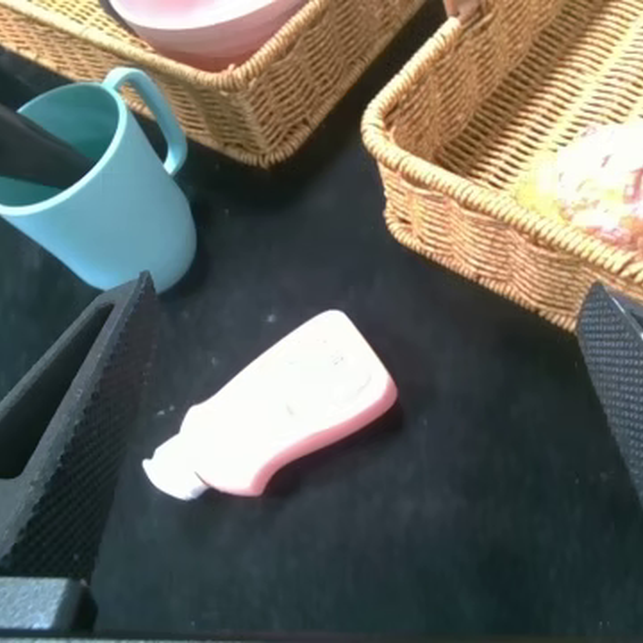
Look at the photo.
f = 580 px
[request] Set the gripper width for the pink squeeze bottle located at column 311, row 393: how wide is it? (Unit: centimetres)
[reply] It's about 4.6 centimetres across.
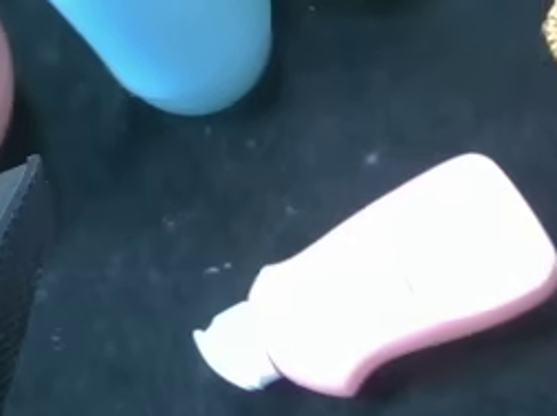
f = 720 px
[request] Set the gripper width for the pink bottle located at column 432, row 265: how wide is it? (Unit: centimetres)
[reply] It's about 4.6 centimetres across.
